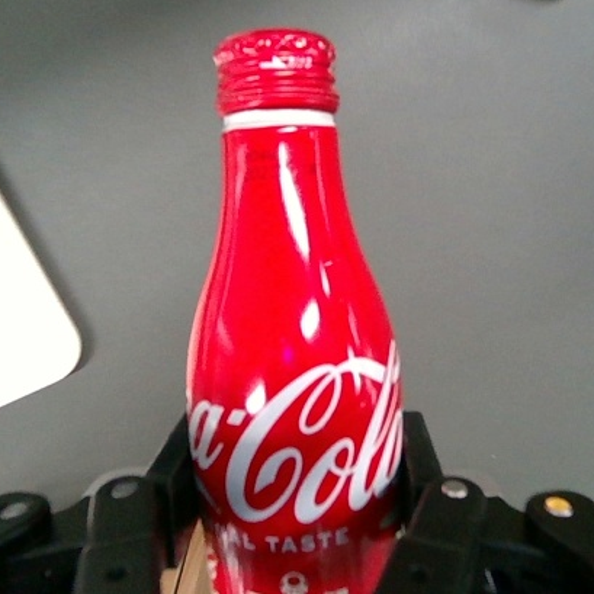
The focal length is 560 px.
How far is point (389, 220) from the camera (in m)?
0.50
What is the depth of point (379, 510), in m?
0.12
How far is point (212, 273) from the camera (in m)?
0.12
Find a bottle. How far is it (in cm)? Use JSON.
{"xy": [294, 401], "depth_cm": 10.9}
